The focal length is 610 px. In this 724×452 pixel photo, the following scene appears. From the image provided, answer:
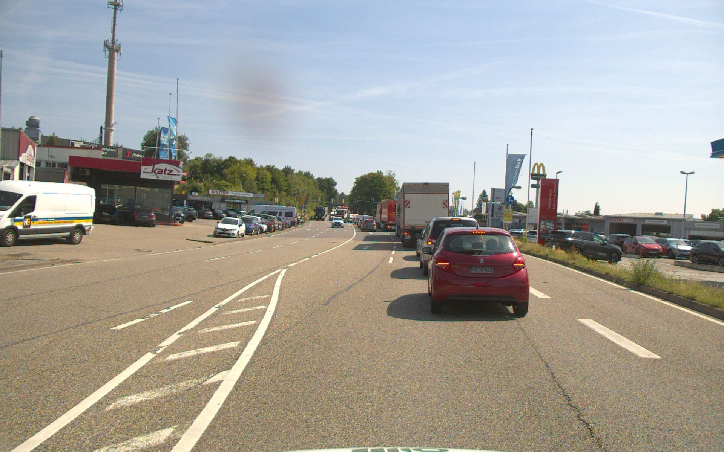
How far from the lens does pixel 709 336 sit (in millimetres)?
8770

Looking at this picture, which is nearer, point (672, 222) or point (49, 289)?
point (49, 289)

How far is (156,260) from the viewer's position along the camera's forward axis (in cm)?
2340

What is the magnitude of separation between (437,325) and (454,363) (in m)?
2.56

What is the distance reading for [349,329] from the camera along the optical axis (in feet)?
29.1

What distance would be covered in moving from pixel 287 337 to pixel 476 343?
8.24 feet

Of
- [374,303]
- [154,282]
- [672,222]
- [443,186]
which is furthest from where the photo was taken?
[672,222]

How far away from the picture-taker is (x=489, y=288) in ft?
33.1

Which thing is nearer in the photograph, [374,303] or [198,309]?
[198,309]

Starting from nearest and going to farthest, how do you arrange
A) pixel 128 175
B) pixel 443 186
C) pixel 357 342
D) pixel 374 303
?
pixel 357 342 < pixel 374 303 < pixel 443 186 < pixel 128 175

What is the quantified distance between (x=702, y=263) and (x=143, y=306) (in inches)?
1393

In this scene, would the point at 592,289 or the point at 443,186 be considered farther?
the point at 443,186

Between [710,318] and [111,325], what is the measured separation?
9.80 meters

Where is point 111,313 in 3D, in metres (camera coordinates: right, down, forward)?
(-4.23, 1.44, 10.02)

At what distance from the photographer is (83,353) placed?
7042mm

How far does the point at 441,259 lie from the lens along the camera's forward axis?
10391mm

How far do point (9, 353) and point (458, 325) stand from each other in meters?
5.98

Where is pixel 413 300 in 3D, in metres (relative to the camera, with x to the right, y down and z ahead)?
(0.93, 1.52, 12.49)

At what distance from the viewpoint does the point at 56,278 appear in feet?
53.0

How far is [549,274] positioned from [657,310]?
26.5ft

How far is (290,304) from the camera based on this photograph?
11390 millimetres

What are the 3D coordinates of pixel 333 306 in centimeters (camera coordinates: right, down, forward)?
(-65, 149, 1132)

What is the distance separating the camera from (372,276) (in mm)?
17525
